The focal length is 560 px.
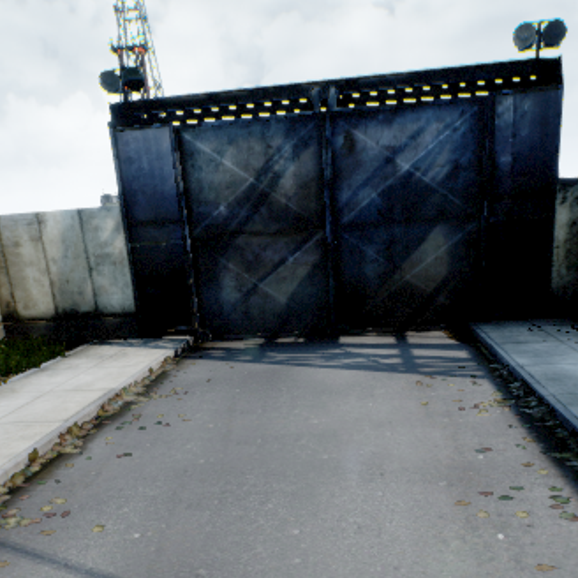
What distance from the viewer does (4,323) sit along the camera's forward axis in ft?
54.7

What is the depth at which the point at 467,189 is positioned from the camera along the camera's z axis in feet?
48.7

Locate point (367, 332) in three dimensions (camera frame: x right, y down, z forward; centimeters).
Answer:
(216, 124, 1554)

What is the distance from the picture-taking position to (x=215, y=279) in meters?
15.9

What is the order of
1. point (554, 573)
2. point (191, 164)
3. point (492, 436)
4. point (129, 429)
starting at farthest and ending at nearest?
point (191, 164), point (129, 429), point (492, 436), point (554, 573)

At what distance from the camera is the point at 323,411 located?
9269 mm

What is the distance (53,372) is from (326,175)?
8266mm

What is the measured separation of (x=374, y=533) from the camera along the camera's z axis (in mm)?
5359

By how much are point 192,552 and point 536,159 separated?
42.3 feet

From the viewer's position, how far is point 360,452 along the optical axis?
7453mm

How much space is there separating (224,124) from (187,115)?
94 cm

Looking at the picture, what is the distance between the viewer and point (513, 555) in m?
4.80

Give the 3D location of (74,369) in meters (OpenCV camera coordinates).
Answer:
(-4.92, 1.88, 12.90)

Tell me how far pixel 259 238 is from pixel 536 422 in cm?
932

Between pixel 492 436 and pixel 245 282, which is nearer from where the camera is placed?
pixel 492 436

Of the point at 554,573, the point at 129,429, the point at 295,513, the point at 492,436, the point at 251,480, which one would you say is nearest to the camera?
the point at 554,573

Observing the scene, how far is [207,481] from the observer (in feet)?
22.5

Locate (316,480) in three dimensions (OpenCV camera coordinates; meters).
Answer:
(0.34, 2.37, 6.67)

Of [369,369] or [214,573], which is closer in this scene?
[214,573]

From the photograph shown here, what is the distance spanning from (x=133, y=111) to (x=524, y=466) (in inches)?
527

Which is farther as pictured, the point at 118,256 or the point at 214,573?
the point at 118,256

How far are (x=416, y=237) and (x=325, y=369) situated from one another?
196 inches

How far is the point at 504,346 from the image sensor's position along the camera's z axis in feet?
39.8
